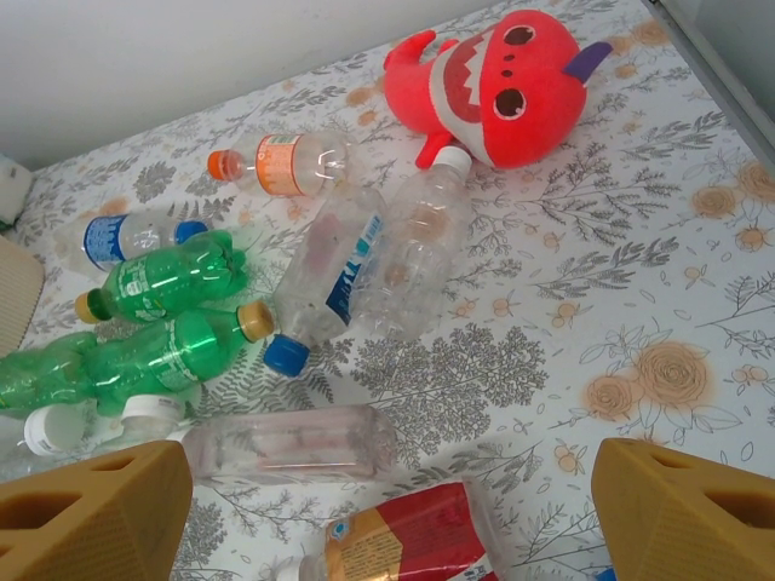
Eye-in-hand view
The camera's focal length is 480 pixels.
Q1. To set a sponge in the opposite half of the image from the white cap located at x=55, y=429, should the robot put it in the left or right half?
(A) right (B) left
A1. A

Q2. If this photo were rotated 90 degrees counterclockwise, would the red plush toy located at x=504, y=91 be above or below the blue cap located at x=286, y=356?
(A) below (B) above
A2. B

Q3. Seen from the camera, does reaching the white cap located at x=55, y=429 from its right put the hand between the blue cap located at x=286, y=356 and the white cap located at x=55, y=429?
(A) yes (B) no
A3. A

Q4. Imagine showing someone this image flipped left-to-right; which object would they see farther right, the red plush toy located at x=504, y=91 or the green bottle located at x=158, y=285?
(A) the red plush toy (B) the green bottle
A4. B

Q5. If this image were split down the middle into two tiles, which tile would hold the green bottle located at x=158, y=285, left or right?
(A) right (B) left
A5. B

